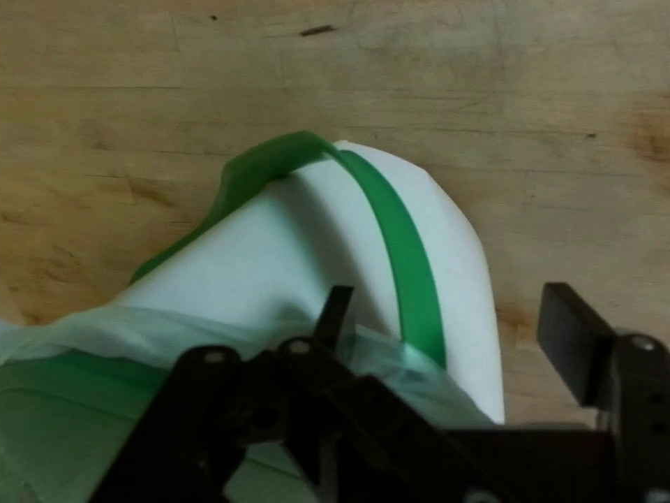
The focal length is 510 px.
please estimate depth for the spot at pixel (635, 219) ~29.3 cm
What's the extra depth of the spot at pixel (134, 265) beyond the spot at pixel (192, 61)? ~12.3 cm
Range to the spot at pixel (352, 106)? ~31.4 cm
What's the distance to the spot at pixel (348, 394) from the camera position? ~9.5 cm
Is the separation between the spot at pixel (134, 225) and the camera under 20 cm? No
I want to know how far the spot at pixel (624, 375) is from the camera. ~10.3 cm
